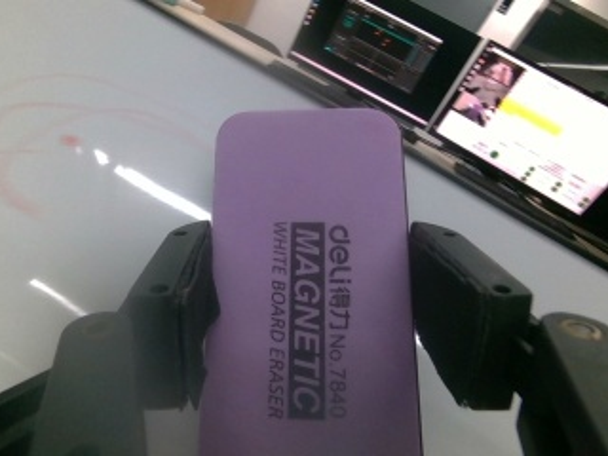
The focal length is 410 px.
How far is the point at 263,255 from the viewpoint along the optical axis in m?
0.09

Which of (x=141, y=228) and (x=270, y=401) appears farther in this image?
(x=141, y=228)

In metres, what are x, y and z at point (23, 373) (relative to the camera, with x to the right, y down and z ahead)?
(-0.079, 0.041, 0.109)

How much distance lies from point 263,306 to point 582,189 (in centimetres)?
165.0

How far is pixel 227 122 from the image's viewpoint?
0.10 metres

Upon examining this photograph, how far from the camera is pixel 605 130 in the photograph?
1.37 meters

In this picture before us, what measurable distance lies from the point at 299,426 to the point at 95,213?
3.43 inches

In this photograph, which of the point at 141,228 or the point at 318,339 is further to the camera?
the point at 141,228

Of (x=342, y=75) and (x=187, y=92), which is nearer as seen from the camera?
(x=187, y=92)

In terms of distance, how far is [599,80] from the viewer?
327.1 cm

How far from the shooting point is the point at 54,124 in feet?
0.42

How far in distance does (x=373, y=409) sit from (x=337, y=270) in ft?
0.10

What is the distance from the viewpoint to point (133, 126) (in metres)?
0.13

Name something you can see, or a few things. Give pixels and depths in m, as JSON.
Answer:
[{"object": "purple magnetic whiteboard eraser", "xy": [312, 285], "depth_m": 0.094}]

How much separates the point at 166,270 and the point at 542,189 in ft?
5.38

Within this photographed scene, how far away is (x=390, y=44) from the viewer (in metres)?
1.46

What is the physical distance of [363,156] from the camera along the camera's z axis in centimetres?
9.8

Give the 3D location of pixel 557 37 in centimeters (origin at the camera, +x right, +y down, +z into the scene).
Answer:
(188.0, -142.2, 320.8)
